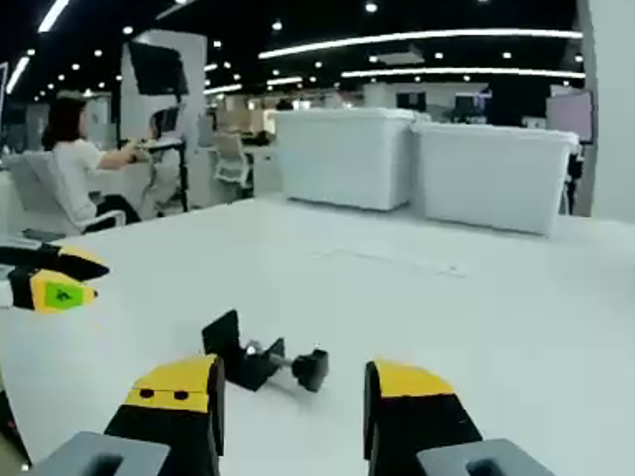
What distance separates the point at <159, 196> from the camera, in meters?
2.35

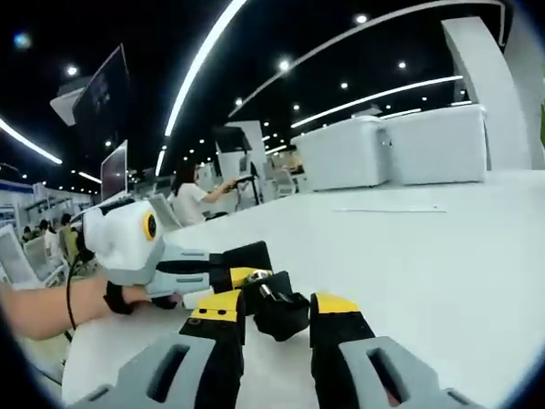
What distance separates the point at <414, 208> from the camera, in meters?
0.33

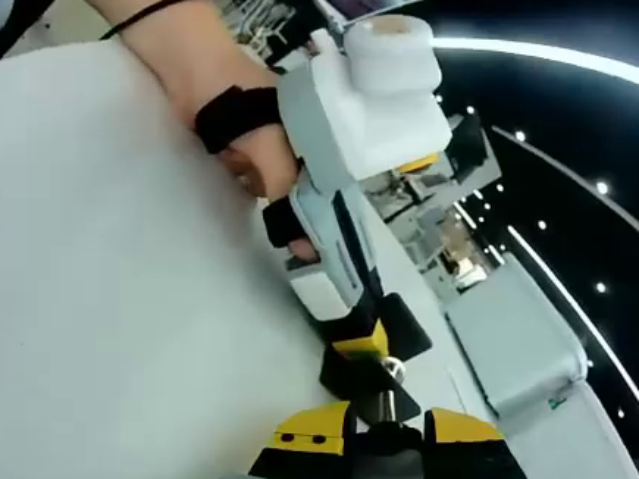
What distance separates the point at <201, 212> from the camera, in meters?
0.15

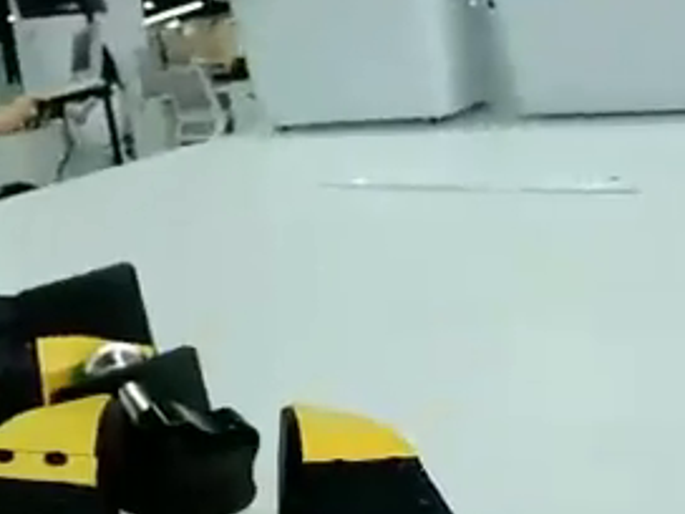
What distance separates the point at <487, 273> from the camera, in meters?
0.28

